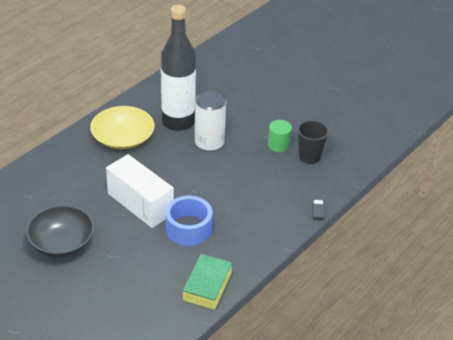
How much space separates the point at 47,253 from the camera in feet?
5.691

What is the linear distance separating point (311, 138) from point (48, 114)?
1.756 meters

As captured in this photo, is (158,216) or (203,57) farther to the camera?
(203,57)

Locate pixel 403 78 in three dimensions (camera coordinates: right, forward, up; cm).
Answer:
(43.9, 225.3, 22.8)

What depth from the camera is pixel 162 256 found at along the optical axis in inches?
70.30

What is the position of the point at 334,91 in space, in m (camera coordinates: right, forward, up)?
(0.262, 2.202, 0.190)

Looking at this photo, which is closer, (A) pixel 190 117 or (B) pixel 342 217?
(A) pixel 190 117

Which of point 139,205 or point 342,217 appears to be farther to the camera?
point 342,217

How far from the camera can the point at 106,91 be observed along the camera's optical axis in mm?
3646

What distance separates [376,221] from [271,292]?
501mm

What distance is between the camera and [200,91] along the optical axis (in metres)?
2.186

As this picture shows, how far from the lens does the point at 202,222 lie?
179.1 cm

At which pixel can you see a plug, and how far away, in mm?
(318, 210), 1880 mm

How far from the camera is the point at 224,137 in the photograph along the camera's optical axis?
6.644 feet

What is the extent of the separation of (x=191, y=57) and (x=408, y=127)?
1.775 feet

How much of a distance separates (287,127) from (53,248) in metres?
0.581

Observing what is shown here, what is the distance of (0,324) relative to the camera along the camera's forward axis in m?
1.650

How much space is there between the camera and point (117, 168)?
1.859m
